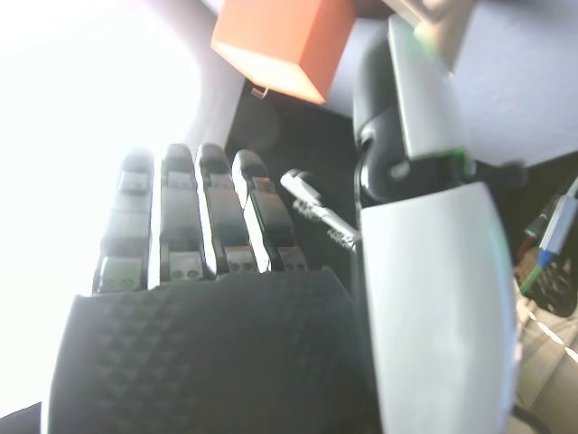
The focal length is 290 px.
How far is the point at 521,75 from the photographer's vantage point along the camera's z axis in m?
0.29

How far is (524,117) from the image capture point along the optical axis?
14.46 inches

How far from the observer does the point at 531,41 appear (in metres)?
0.24

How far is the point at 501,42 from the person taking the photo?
0.25 metres

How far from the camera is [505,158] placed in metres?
0.55

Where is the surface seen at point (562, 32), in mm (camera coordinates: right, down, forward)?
(218, -161, 212)

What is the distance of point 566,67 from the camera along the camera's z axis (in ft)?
0.81

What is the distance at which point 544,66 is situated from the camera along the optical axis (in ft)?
0.85

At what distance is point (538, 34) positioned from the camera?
22.6cm

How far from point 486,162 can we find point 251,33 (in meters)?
0.60

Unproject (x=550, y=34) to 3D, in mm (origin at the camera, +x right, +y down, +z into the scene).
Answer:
(216, -164, 220)

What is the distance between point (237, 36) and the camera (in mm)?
274

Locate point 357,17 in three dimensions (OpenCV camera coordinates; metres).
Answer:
(0.075, -0.242, 0.313)
